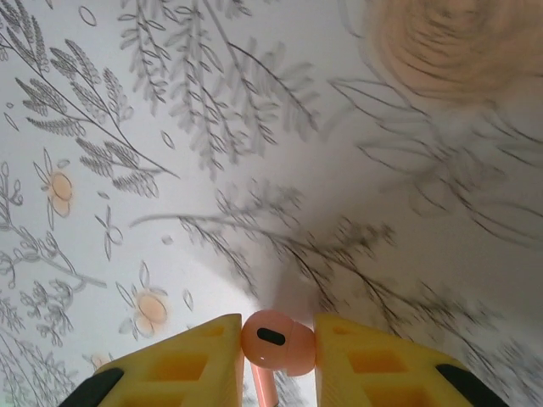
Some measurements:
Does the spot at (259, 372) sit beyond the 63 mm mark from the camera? Yes
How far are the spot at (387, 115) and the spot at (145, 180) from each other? About 78 mm
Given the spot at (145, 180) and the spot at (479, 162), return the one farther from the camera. The spot at (145, 180)
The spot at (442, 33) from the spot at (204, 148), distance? About 67 mm
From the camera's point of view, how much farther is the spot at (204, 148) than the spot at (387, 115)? About 20 mm
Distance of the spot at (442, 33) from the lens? About 72 mm
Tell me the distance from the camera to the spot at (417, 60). About 75 mm
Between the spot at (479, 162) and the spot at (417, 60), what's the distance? About 27 mm
